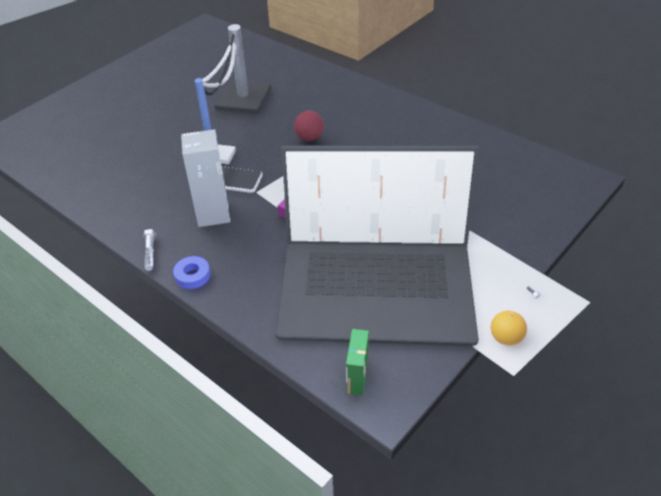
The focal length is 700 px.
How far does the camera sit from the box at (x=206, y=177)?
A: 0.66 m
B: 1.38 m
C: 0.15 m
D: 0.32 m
B
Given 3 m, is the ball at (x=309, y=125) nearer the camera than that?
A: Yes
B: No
A
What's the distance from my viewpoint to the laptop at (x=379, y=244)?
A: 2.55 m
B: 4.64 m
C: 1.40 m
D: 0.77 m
C
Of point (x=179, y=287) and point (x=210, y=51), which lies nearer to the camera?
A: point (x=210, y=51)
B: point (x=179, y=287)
B
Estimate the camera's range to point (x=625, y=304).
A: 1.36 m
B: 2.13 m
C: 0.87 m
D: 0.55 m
B
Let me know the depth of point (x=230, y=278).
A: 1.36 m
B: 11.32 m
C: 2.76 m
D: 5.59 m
A
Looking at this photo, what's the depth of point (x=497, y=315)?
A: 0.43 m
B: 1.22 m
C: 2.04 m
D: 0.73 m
B
